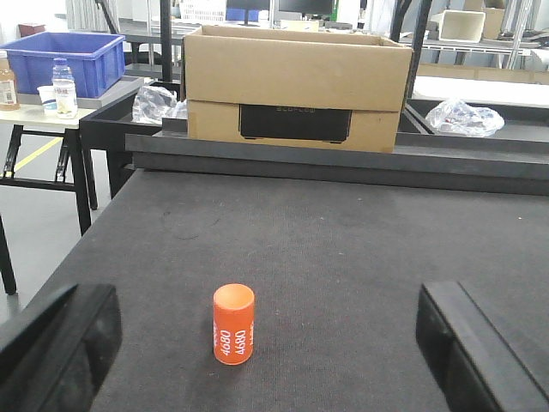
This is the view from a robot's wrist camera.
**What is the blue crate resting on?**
The table at the left

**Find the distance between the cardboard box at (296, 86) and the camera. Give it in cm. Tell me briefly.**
It's 89.4 cm away.

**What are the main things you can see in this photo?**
An orange cylinder, a dark work surface, a cardboard box, a blue crate, bottles, clear plastic bags and two dark gripper fingers are in view.

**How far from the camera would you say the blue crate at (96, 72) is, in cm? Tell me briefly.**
145.4 cm from the camera.

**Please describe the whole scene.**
A dark, flat work surface fills the foreground, with a single orange cylinder standing on it between two dark gripper fingers. Behind it are a large cardboard box and some clear plastic bags, and a table at the left holds a blue crate and bottles. The background looks like a workshop or lab with shelves and equipment.

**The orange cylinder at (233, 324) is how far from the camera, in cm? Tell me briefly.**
It's roughly 43.7 cm from the lens.

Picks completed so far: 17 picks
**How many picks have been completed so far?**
17 picks

